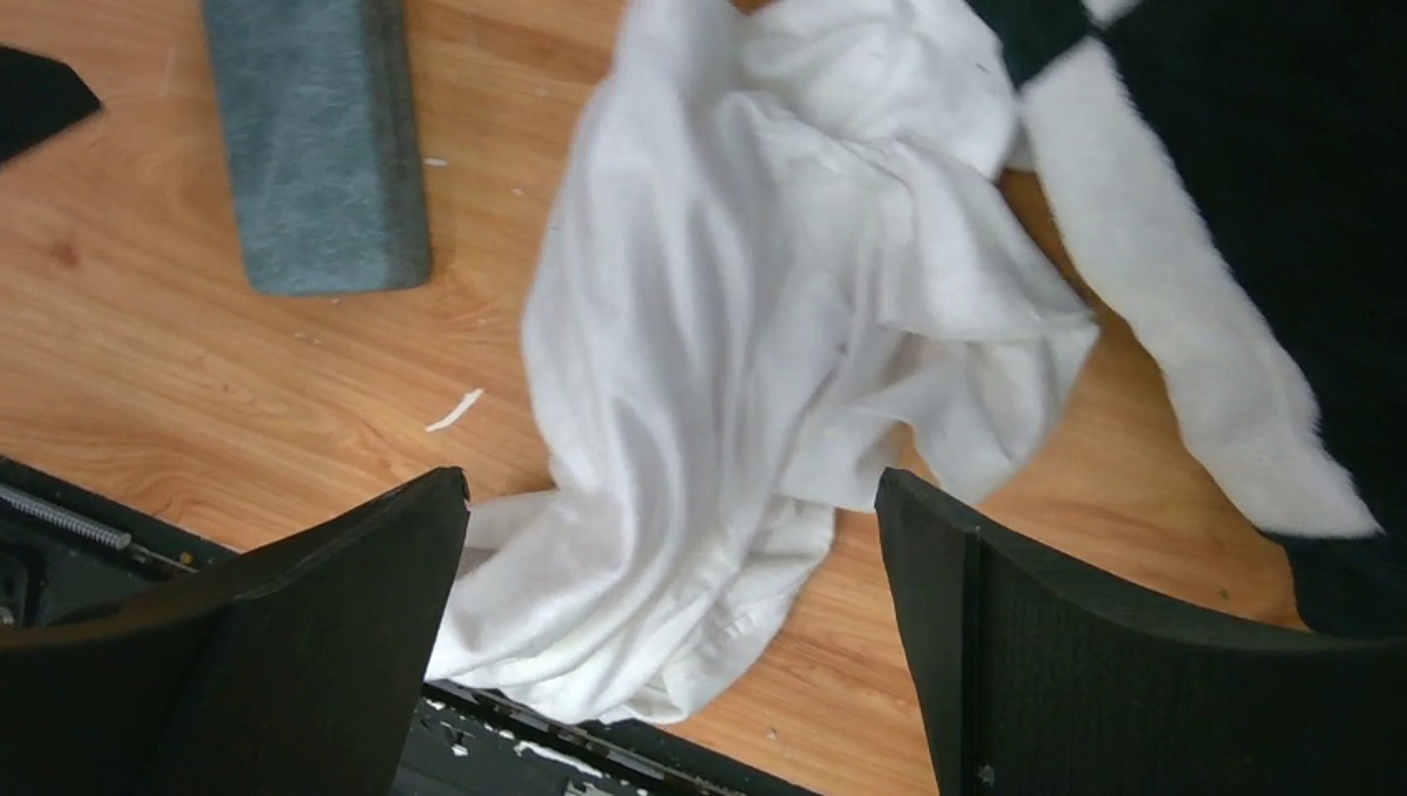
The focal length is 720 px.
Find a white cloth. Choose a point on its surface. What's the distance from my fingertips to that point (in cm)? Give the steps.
Where the fingertips would meet: pixel (668, 488), depth ≈ 14.9 cm
White cloth: pixel (798, 291), depth ≈ 24.3 cm
Ahead = object depth − fingertip depth = 24.3 − 14.9 = 9.4 cm
Right of the fingertips ≈ 4.1 cm
Down from the fingertips ≈ -5.4 cm
Total distance = √(ahead² + right² + down²) = √(9.4² + 4.1² + (-5.4)²) = 11.6 cm
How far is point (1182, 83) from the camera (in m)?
0.156
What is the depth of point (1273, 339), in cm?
17.2
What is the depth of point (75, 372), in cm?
34.8
